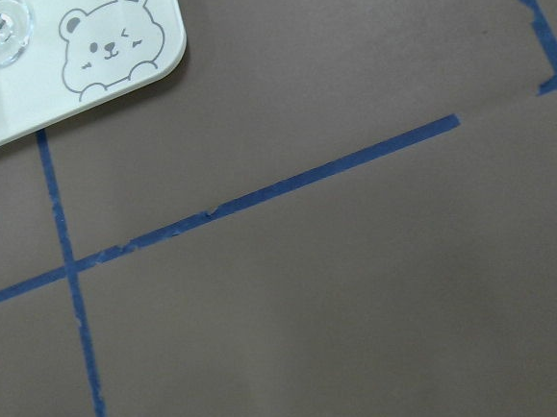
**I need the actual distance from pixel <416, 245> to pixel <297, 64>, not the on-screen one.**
6.4 inches

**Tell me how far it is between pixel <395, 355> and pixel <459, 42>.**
8.8 inches

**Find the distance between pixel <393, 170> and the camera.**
12.4 inches

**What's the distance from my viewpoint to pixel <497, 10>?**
12.2 inches

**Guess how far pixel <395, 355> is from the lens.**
11.8 inches

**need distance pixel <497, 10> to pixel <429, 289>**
7.9 inches

